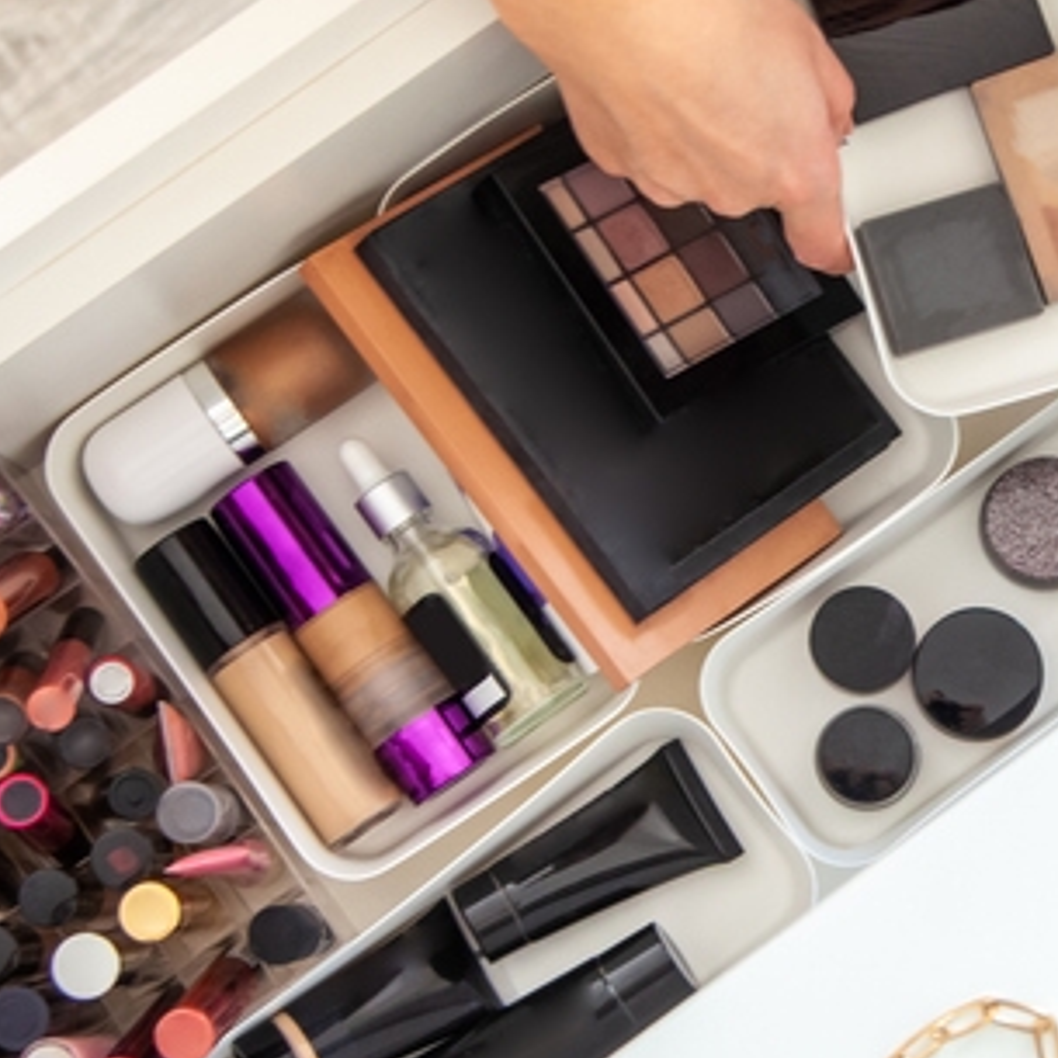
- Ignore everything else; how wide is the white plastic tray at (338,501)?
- 18.5 centimeters
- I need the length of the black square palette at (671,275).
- 10.1 centimeters
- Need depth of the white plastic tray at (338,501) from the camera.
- 78.2 centimeters
